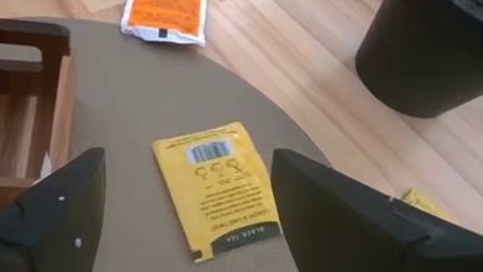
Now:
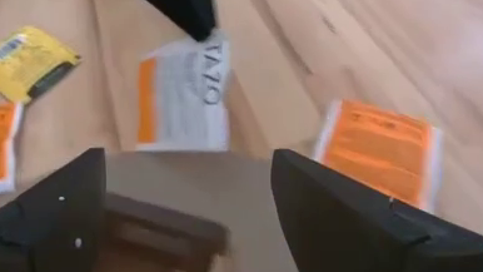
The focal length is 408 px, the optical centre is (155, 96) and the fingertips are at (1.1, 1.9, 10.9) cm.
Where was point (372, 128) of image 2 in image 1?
out of view
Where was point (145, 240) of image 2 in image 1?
out of view
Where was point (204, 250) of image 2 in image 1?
[55, 53]
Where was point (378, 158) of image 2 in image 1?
[168, 8]
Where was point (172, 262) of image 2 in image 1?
[23, 88]
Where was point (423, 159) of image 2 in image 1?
[198, 8]
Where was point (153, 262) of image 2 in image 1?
[4, 95]
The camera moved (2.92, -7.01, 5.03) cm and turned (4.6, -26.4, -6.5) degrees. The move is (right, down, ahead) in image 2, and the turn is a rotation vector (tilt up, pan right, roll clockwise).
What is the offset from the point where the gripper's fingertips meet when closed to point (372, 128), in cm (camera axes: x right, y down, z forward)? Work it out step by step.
Match in image 1: out of view, so can't triangulate
Depth ≈ 25.1 cm
Right of the camera ≈ 13.5 cm
Down from the camera ≈ 2.0 cm
From the fingertips = (right, down, depth) - fingertips = (13.5, 2.0, 25.1) - (1.1, 1.9, 10.9) = (12.4, 0.1, 14.2) cm
Would the fingertips close on that exact spot? no
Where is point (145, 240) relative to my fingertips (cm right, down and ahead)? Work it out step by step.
Match in image 1: out of view, so can't triangulate
Depth ≈ 19.4 cm
Right of the camera = (x - centre x) × depth / focal length = (145 - 155) × 19.4 / 408 = -0.5 cm
Down from the camera = (y - centre y) × depth / focal length = (240 - 96) × 19.4 / 408 = 6.8 cm
From the fingertips = (right, down, depth) - fingertips = (-0.5, 6.8, 19.4) - (1.1, 1.9, 10.9) = (-1.6, 4.9, 8.5) cm
Would the fingertips close on that exact spot? no
